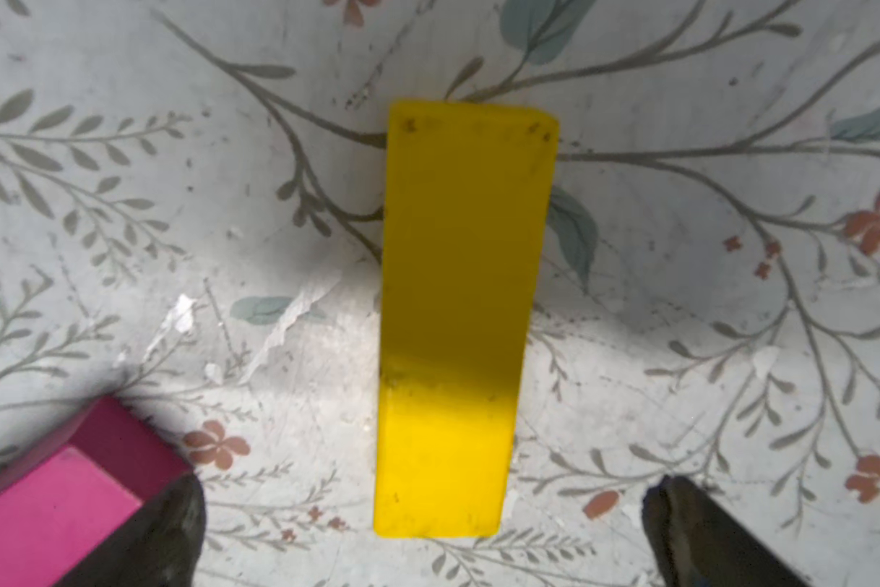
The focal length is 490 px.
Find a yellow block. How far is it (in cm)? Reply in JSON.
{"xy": [469, 157], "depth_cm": 8.4}
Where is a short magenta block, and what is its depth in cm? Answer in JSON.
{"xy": [22, 530], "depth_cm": 10.4}
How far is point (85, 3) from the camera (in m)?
0.086
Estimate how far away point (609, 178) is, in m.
0.103
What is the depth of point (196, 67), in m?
0.090
